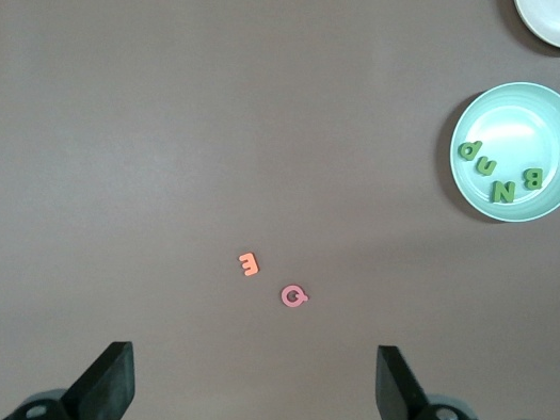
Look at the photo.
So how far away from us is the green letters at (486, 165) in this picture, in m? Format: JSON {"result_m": 0.601}
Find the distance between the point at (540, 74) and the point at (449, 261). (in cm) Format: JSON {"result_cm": 30.7}
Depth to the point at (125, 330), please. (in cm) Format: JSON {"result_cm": 62.2}
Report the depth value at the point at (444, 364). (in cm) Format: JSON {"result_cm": 63.4}
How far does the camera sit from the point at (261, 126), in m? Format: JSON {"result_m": 0.600}
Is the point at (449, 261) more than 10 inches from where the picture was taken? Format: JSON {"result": true}
